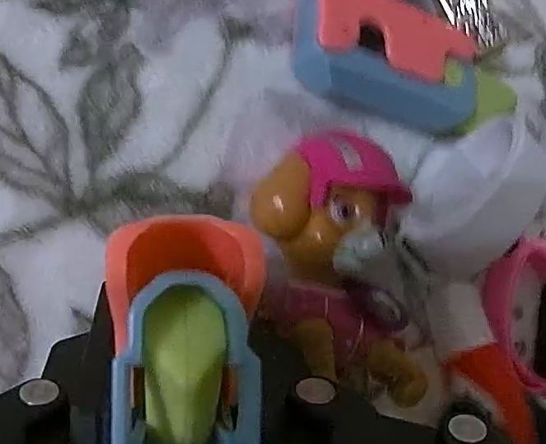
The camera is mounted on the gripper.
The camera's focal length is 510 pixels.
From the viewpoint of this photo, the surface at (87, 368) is 3.0 in away.
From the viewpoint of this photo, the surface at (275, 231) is 5.0 in away.
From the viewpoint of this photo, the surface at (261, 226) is 5.1 in away.
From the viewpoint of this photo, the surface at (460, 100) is 6.7 in away.
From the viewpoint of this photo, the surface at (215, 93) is 5.9 in away.
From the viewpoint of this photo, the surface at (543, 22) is 9.0 in away.
